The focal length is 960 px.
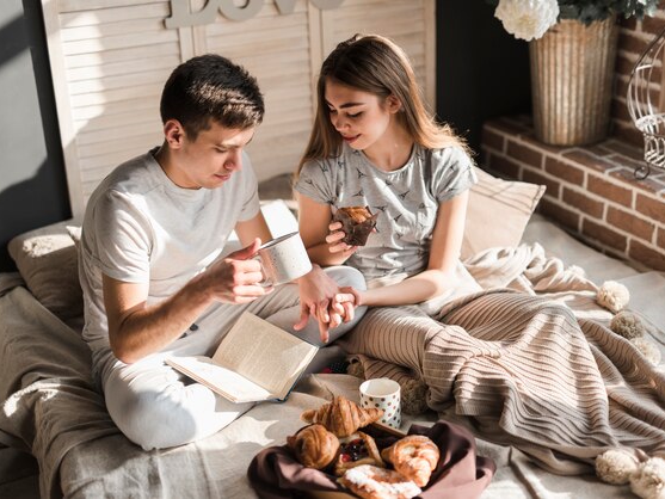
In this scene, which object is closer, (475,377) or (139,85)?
(475,377)

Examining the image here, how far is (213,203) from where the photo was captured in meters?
2.37

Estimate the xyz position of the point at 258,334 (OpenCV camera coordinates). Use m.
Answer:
(-0.19, 0.22, 2.46)

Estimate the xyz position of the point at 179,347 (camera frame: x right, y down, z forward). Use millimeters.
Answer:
(-388, 250, 2433)

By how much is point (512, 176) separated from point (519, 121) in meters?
0.25

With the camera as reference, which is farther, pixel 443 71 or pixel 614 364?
pixel 443 71

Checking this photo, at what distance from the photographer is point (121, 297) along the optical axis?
2.13 metres

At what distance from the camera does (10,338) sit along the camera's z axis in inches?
108

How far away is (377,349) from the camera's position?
8.11ft

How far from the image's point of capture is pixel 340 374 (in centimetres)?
253

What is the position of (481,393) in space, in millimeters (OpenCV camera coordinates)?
(348, 336, 2225)

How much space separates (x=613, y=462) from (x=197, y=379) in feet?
3.20

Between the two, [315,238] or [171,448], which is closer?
[171,448]

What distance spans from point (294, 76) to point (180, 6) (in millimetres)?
503

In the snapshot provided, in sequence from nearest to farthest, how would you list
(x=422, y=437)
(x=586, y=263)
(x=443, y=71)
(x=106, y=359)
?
1. (x=422, y=437)
2. (x=106, y=359)
3. (x=586, y=263)
4. (x=443, y=71)

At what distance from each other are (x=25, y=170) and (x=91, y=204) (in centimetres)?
102

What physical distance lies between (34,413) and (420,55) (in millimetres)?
2013

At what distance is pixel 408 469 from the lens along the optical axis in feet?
6.18

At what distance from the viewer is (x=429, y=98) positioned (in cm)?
373

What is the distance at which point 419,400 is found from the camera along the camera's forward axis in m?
2.32

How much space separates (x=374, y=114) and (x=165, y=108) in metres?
0.58

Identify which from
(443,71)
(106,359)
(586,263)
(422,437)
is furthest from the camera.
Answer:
(443,71)

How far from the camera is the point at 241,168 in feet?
7.52
